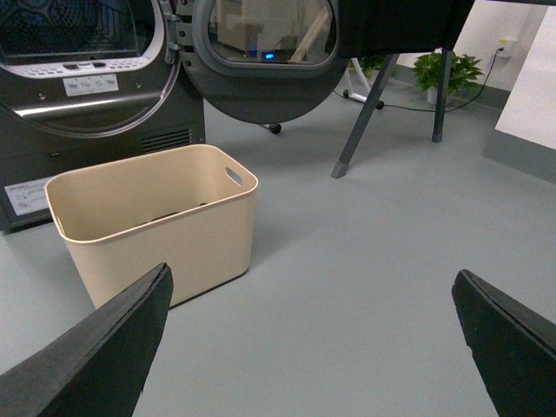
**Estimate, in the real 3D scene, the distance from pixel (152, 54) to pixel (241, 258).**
Roughly 625 mm in a straight line.

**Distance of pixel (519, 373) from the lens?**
77 mm, roughly.

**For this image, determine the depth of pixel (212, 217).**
The depth is 664 mm.

